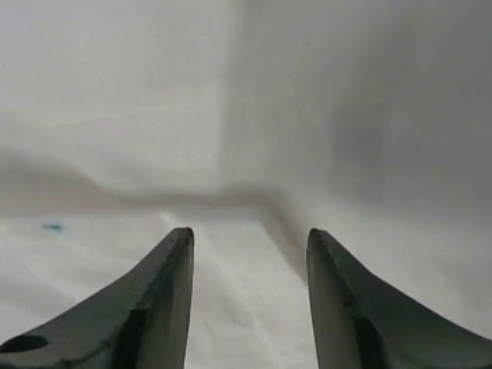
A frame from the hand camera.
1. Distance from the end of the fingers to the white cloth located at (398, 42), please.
66 millimeters
